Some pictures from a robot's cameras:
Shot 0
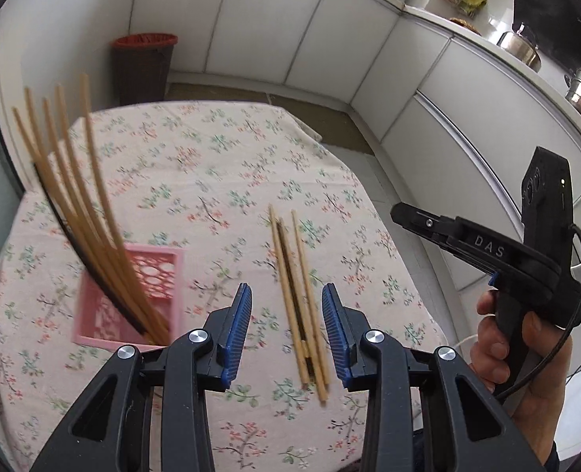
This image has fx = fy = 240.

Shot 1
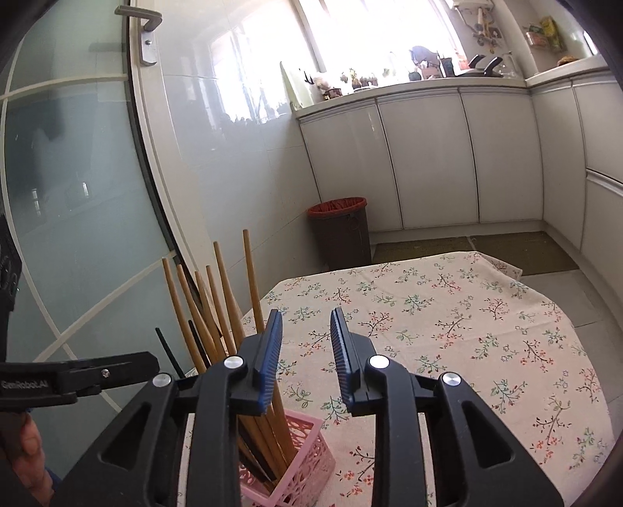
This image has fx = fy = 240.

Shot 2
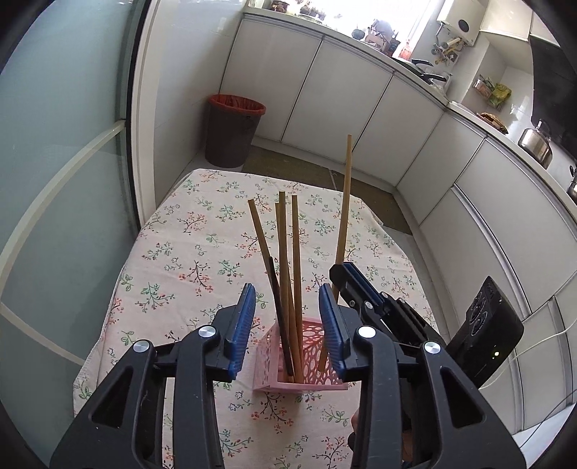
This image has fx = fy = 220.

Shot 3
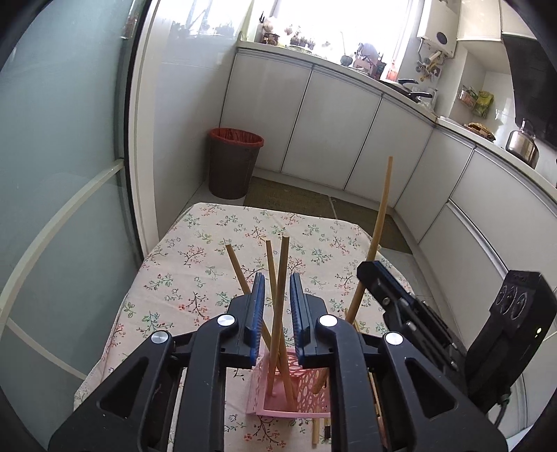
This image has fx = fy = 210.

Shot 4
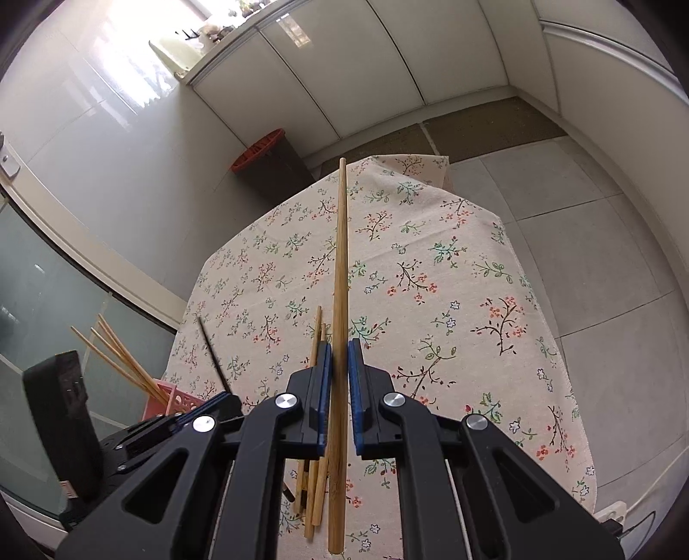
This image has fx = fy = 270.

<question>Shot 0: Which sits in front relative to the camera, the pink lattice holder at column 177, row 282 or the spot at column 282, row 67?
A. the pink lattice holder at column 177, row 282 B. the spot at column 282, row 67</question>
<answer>A.</answer>
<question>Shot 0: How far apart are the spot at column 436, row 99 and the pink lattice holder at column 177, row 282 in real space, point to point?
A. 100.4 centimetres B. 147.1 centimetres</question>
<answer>A.</answer>
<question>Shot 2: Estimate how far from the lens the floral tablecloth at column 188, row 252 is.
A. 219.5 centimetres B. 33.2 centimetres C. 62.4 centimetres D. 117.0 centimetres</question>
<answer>B.</answer>
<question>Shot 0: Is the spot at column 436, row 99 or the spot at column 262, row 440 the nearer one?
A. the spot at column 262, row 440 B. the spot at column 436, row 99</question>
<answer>A.</answer>
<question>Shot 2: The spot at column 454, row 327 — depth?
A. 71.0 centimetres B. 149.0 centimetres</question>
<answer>A.</answer>
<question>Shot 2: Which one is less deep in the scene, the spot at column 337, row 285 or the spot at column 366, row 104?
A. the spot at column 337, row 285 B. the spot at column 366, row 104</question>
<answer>A.</answer>
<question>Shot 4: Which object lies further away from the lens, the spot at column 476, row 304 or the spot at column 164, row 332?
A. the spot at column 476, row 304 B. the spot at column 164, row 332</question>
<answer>B.</answer>
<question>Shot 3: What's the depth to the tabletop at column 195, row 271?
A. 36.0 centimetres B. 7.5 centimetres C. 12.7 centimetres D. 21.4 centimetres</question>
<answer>A.</answer>
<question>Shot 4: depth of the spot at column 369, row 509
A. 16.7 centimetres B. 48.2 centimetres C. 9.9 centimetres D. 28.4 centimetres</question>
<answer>A.</answer>
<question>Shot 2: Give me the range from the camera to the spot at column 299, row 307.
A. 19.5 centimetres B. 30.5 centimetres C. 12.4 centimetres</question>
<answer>A.</answer>
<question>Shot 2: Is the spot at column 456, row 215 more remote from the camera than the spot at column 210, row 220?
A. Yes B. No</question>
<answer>A.</answer>
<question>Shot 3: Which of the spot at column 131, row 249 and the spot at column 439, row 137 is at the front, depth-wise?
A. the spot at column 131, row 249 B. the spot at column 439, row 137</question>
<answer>A.</answer>
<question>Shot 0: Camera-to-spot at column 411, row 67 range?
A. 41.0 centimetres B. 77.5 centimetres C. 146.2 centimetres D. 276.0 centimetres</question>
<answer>B.</answer>
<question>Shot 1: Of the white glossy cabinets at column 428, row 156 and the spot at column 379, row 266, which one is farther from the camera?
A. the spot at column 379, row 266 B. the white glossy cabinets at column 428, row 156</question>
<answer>B.</answer>
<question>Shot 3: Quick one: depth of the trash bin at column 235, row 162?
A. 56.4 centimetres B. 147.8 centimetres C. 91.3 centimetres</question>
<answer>C.</answer>
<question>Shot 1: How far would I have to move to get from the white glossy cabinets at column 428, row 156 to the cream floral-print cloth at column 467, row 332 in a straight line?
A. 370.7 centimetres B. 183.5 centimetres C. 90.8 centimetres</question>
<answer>C.</answer>
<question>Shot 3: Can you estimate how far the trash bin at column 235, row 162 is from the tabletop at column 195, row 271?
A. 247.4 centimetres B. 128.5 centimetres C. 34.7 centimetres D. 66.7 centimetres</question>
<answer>D.</answer>
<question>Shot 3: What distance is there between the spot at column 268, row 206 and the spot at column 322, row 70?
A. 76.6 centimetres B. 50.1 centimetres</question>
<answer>A.</answer>
